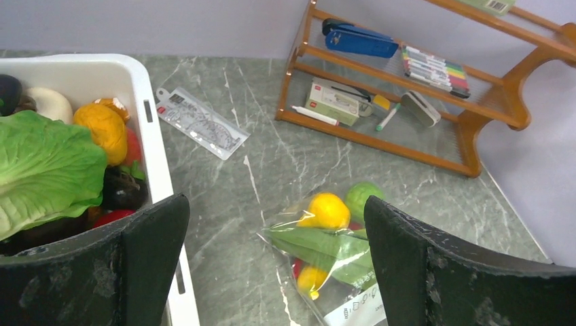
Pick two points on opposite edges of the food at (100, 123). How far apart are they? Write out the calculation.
True size ~ 7.8 cm
Edges: (85, 105), (126, 154)
Apparent size = sqrt((126 - 85)**2 + (154 - 105)**2) = 64 px
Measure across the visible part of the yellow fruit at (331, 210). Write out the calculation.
True size ~ 6.4 cm
Edges: (307, 209), (349, 212)
Apparent size = sqrt((349 - 307)**2 + (212 - 209)**2) = 42 px
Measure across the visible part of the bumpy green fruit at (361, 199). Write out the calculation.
True size ~ 6.5 cm
Edges: (350, 213), (374, 184)
Apparent size = sqrt((374 - 350)**2 + (213 - 184)**2) = 38 px
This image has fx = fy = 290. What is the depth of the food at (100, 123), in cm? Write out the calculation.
Distance from the camera = focal length * true size / apparent size = 290 * 7.8 / 64 = 35.3 cm
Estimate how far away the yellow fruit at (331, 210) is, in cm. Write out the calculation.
Distance from the camera = focal length * true size / apparent size = 290 * 6.4 / 42 = 44.2 cm
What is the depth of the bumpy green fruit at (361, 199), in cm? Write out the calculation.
Distance from the camera = focal length * true size / apparent size = 290 * 6.5 / 38 = 49.6 cm
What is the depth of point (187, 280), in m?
0.283
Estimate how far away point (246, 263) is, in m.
0.450
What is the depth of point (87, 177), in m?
0.311
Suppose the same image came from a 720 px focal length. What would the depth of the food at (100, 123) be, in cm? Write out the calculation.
Distance from the camera = focal length * true size / apparent size = 720 * 7.8 / 64 = 87.8 cm
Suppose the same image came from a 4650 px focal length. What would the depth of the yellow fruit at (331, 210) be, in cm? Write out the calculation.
Distance from the camera = focal length * true size / apparent size = 4650 * 6.4 / 42 = 708.6 cm
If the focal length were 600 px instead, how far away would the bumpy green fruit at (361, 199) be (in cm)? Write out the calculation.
Distance from the camera = focal length * true size / apparent size = 600 * 6.5 / 38 = 102.6 cm
